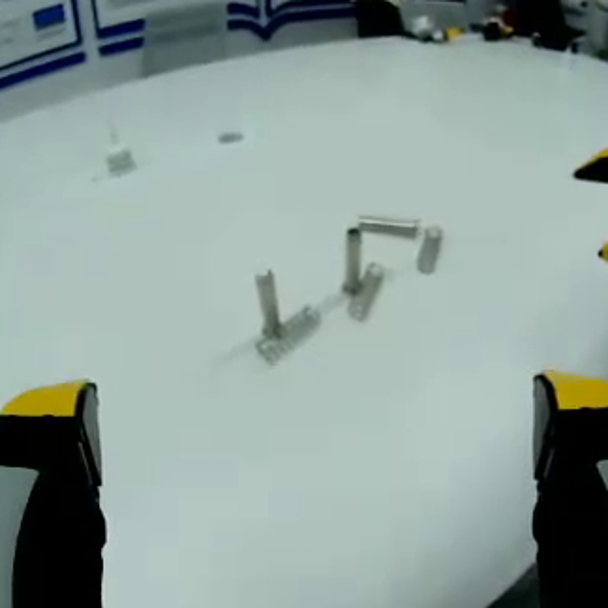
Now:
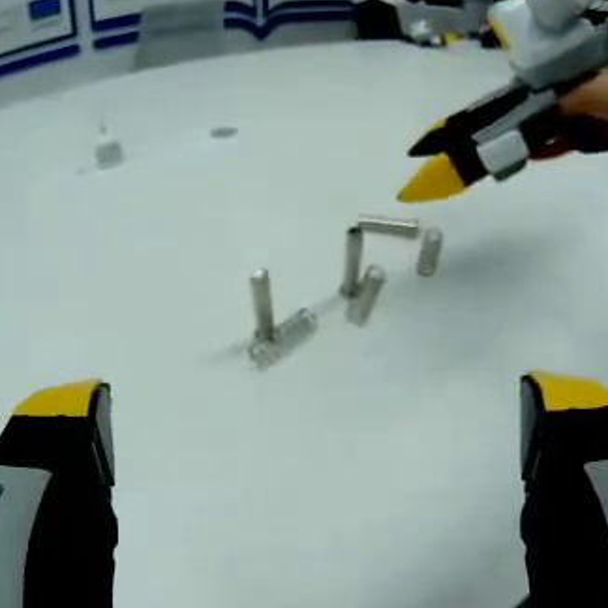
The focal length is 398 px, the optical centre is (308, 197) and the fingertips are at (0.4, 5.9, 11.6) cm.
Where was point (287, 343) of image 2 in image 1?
[293, 339]
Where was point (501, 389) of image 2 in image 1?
[502, 380]
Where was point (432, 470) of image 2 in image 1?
[434, 459]
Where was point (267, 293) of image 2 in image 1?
[272, 292]
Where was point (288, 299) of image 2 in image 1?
[293, 297]
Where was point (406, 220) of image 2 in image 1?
[405, 220]
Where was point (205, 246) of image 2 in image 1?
[213, 249]
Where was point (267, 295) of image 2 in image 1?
[272, 294]
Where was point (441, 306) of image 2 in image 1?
[443, 301]
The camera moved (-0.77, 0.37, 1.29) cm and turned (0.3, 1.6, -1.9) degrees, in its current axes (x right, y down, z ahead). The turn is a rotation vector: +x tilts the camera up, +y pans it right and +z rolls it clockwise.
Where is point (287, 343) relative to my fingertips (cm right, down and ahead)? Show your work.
Match in image 1: (293, 339)
Lens distortion: small
With the camera's turn undone = (293, 339) rotated by (-0.3, -1.6, 1.9) degrees = (277, 341)
Shift in x = 277 − 287 = -10 px
Pixels from centre = 277 − 308 = -31 px
Depth = (focal length × move right − pixels from centre × move ahead) ÷ shift = (398 × (-0.77) − (-31) × 1.29) ÷ (-10) = (-306.46 − (-39.99)) ÷ (-10) = -266.47 ÷ (-10) = 26.6 cm
Right of the camera ≈ -1.5 cm
Down from the camera ≈ 10.3 cm
From the fingertips = (right, down, depth) − fingertips = (-1.5, 10.3, 26.6) − (0.4, 5.9, 11.6) = (-1.9, 4.4, 15.0) cm
Between the fingers? no
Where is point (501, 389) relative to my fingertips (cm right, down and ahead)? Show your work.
Match in image 1: (502, 380)
Lens distortion: too large to triangulate
Depth ≈ 21.6 cm
Right of the camera ≈ 12.6 cm
Down from the camera ≈ 12.5 cm
From the fingertips = (right, down, depth) − fingertips = (12.6, 12.5, 21.6) − (0.4, 5.9, 11.6) = (12.2, 6.6, 10.0) cm
Between the fingers? no
